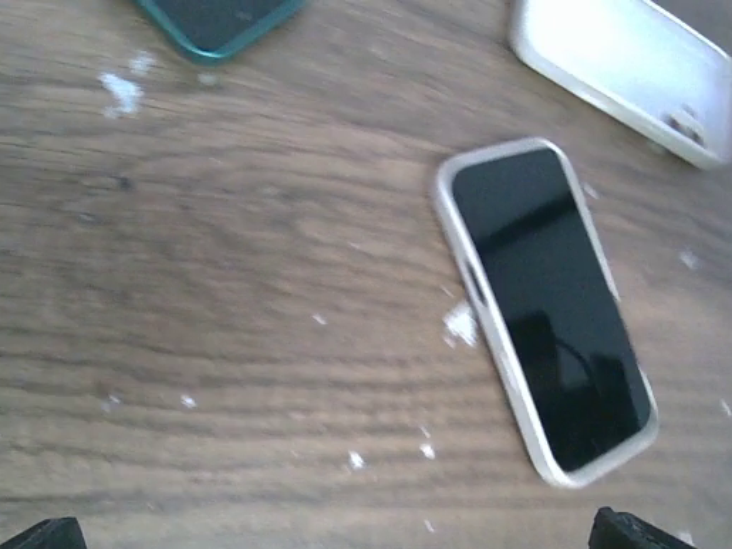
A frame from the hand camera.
Does the phone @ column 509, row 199 come before or after the image centre in a left-to-right scan? -> After.
If a marble started at the phone and rolled straight toward the right edge of the photo, would it cross the photo's centre line? -> No.
Suppose the arm on whichever side of the frame is closer handles the white case @ column 478, row 288. Is that the left-side arm? -> No.
